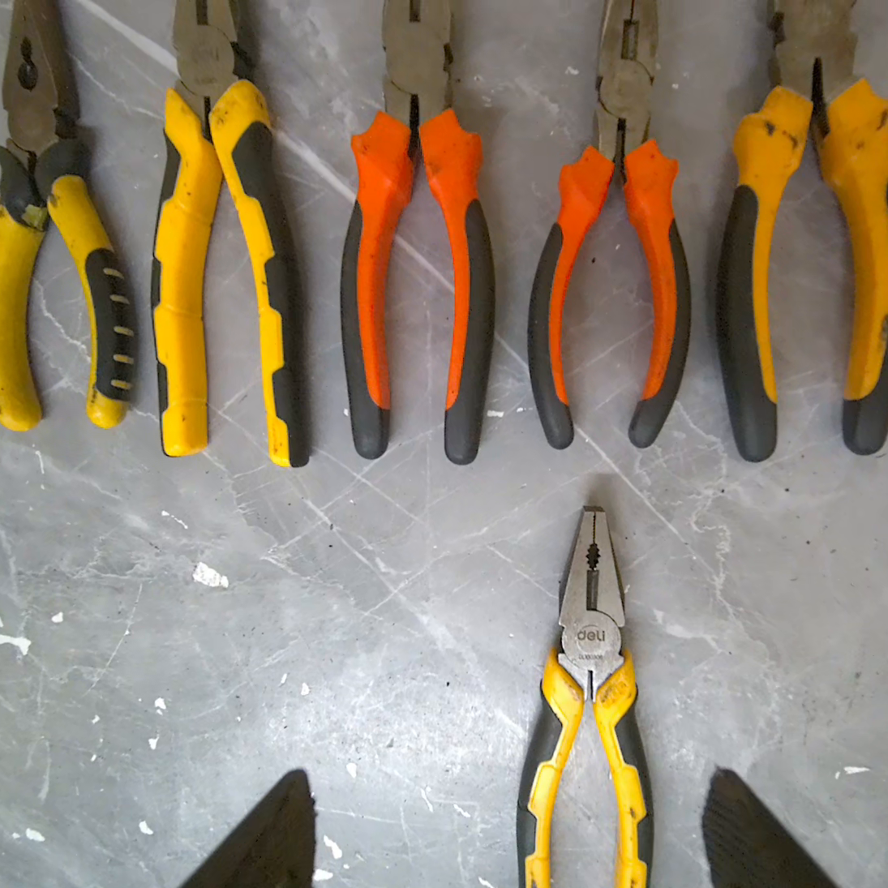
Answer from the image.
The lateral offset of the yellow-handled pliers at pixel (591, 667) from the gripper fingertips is 3.3 cm right.
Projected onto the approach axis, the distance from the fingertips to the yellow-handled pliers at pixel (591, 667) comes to 9.0 cm.
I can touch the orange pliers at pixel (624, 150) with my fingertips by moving 4.0 cm right, 10.0 cm up and 14.5 cm forward.
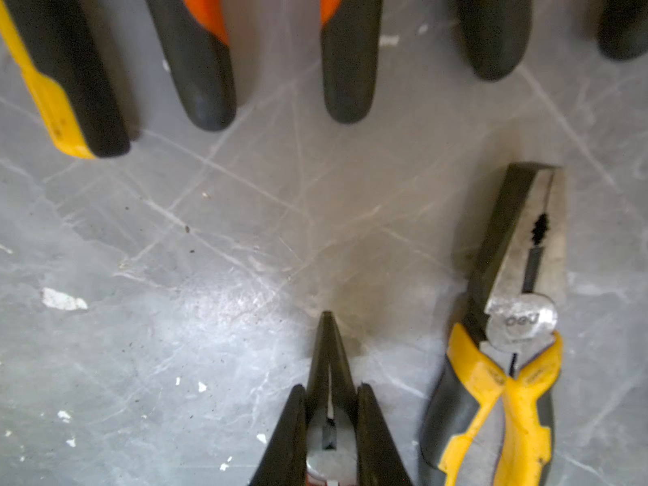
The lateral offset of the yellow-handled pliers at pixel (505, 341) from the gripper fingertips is 5.8 cm right.
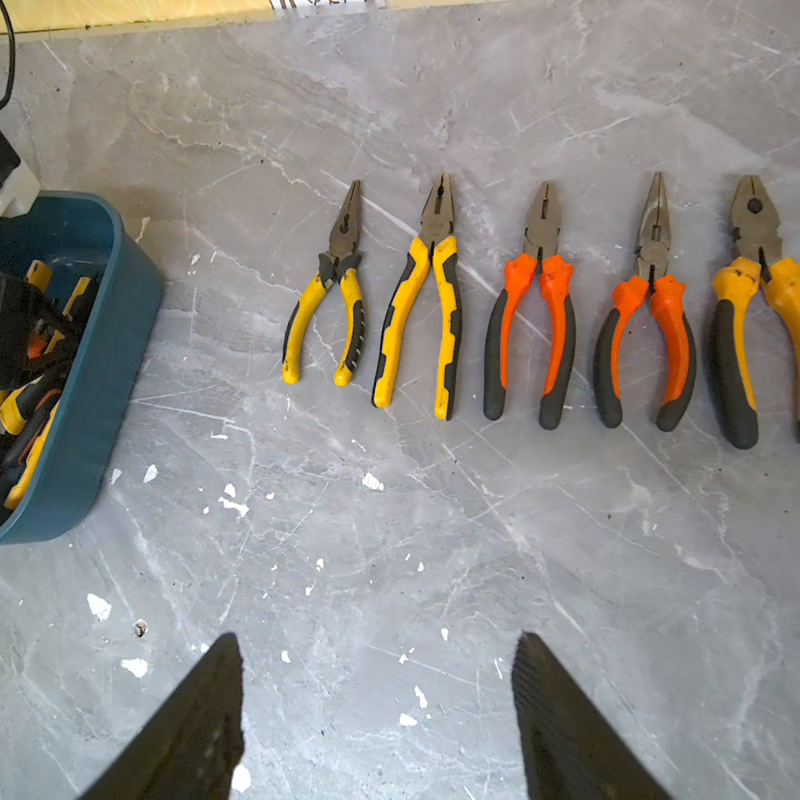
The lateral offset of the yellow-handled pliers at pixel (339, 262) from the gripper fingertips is 2.4 cm left.
